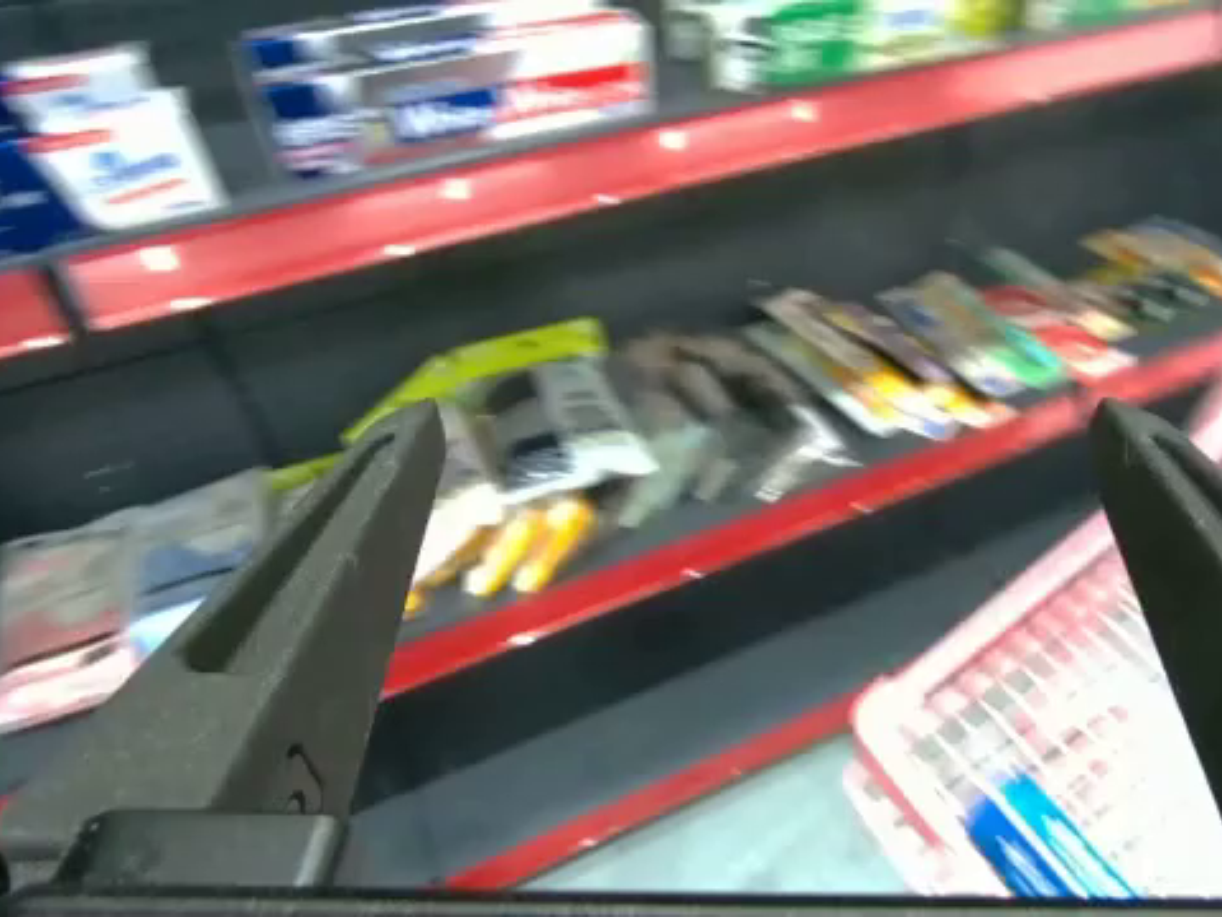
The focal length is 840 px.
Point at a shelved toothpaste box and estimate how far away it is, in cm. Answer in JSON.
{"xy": [556, 75], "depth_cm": 52.3}
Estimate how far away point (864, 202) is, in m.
1.02
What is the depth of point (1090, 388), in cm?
96.0
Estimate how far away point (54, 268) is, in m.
0.46
